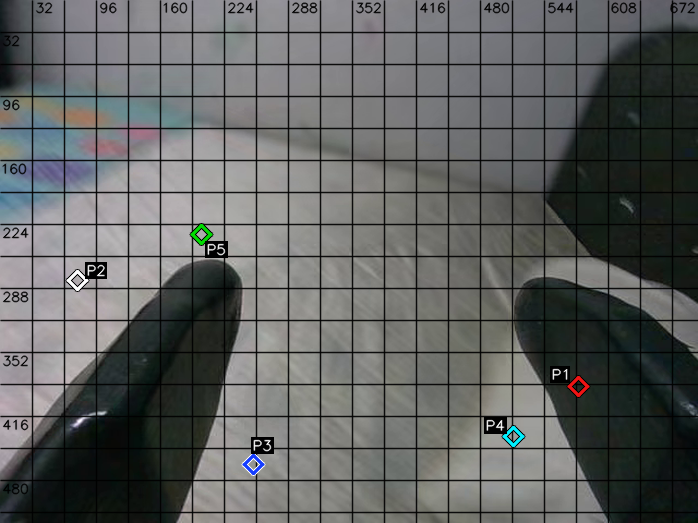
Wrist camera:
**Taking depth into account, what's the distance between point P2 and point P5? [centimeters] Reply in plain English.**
approx 23.4 centimeters

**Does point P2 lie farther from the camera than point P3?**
yes

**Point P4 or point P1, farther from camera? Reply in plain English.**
Point P4 is the more distant one.

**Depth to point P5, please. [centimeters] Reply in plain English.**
84.5 centimeters, roughly.

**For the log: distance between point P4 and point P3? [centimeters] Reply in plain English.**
Roughly 27.1 centimeters.

